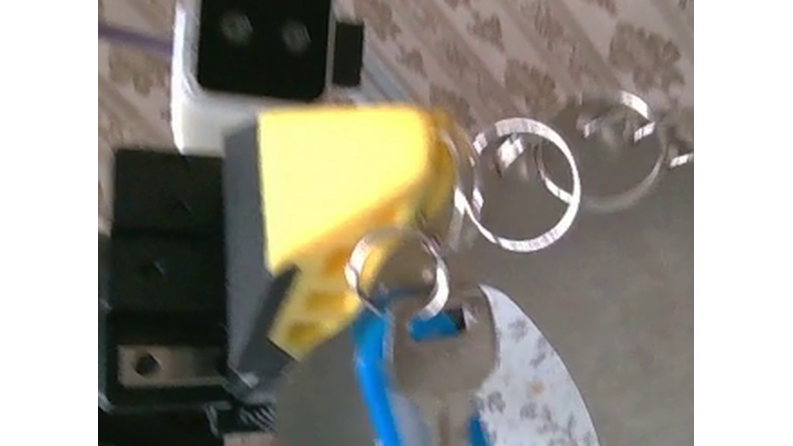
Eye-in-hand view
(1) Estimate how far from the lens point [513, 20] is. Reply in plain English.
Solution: Point [513, 20] has a depth from the camera of 0.636 m.
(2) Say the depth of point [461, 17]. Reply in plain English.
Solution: As far as I can tell, point [461, 17] is 0.680 m from the camera.
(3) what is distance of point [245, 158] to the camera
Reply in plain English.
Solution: The camera sees point [245, 158] at a depth of 0.153 m.
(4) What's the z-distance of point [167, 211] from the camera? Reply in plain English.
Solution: Relative to the camera, point [167, 211] sits at a depth of 0.183 m.
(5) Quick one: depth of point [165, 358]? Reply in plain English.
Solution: Measured from the camera, point [165, 358] is 0.179 m away.
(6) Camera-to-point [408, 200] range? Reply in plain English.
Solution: The z-distance from the camera to point [408, 200] is 0.131 m.
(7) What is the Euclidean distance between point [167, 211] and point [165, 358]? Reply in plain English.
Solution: The segment joining point [167, 211] and point [165, 358] has a length of 0.038 m.
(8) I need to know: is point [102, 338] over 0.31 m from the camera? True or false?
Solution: false
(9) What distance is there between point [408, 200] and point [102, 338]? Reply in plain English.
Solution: The distance of point [408, 200] from point [102, 338] is about 0.093 m.
